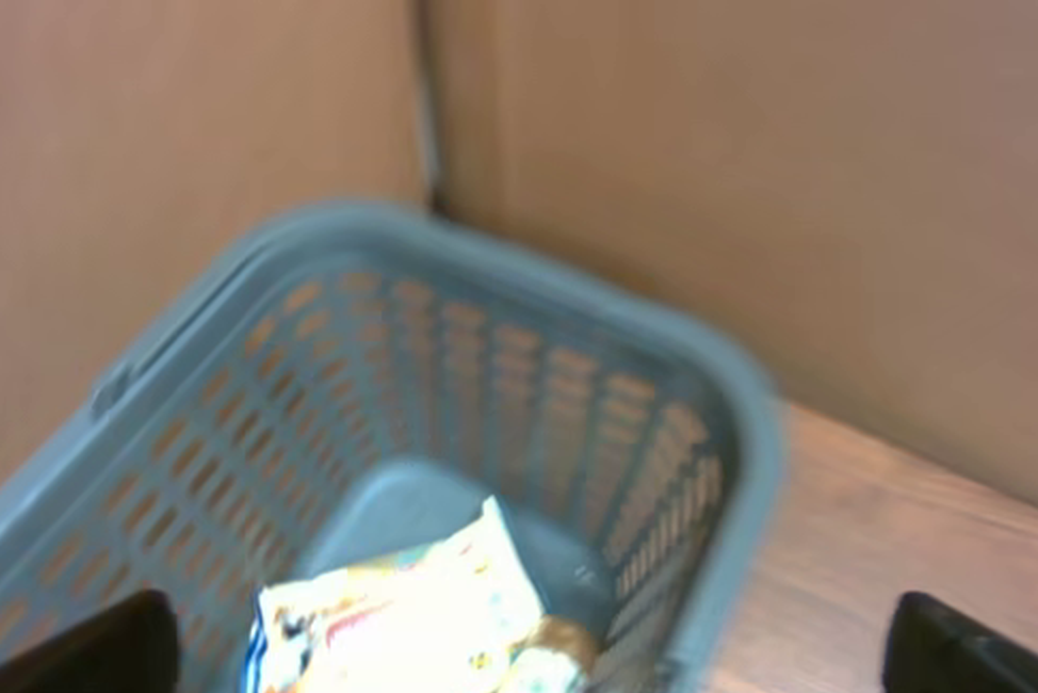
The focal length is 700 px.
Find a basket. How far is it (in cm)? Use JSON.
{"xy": [393, 372], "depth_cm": 47.9}
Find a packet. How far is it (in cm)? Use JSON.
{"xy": [382, 640], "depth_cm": 48.1}
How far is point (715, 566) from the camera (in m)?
0.280
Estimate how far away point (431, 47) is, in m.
0.623
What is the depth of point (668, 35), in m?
0.481
